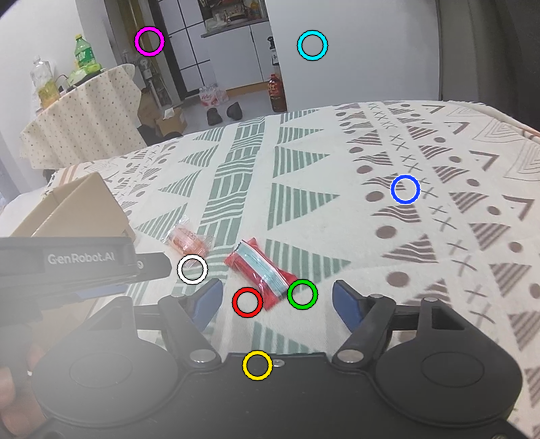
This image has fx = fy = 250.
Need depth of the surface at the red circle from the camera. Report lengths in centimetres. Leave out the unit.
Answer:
18.0
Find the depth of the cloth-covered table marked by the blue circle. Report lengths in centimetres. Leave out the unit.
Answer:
22.8
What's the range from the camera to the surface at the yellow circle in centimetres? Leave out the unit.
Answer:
5.4
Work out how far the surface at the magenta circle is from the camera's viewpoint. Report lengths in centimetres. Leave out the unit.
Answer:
218.6
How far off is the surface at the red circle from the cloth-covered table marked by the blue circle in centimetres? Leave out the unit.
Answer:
18.3
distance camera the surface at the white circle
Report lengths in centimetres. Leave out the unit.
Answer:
21.8
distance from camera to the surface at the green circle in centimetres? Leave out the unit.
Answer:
17.7
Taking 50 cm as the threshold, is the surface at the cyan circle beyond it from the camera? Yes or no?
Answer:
Yes
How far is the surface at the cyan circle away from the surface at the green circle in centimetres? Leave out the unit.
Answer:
128.5
